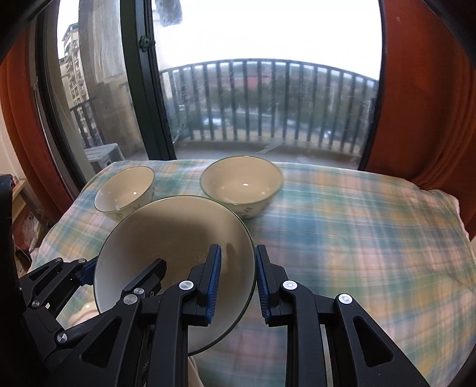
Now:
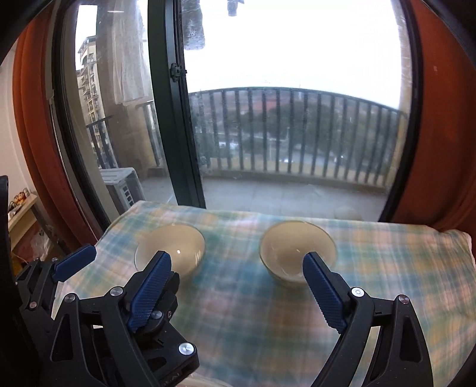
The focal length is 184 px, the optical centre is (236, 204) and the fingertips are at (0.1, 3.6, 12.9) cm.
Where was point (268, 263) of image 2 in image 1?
[211, 192]
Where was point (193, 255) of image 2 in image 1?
[143, 191]
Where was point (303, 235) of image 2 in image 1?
[250, 169]
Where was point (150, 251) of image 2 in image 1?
[110, 192]
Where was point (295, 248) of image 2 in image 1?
[243, 182]
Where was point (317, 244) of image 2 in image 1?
[265, 177]
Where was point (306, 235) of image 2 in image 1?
[254, 169]
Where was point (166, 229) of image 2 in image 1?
[126, 172]
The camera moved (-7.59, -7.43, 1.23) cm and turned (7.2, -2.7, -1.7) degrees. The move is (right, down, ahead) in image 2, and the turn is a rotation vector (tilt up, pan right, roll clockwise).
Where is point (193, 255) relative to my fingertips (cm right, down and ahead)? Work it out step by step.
Match in image 1: (143, 191)
Lens distortion: small
Without the rotation = (143, 191) rotated by (-7.2, 2.7, 1.7) degrees = (154, 212)
Shift in y = 212 - 255 = -43 px
Pixels from centre = 212 - 204 = 8 px
Depth = (focal length * move down - pixels from centre * move ahead) / shift = (184 * (-7.43) - 8 * 1.23) / (-43) = (-1367.12 - 9.84) / (-43) = -1376.96 / (-43) = 32.0 cm
Right of the camera ≈ -7.8 cm
Down from the camera ≈ 9.3 cm
Offset = (right, down, depth) - fingertips = (-7.8, 9.3, 32.0) - (0.1, 3.6, 12.9) = (-7.9, 5.7, 19.1) cm
Between the fingers? no
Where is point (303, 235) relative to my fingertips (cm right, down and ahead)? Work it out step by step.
Match in image 1: (250, 169)
Lens distortion: too large to triangulate
Estimated depth ≈ 30.5 cm
Right of the camera ≈ 11.8 cm
Down from the camera ≈ 5.6 cm
Offset = (right, down, depth) - fingertips = (11.8, 5.6, 30.5) - (0.1, 3.6, 12.9) = (11.7, 2.0, 17.6) cm
Between the fingers? no
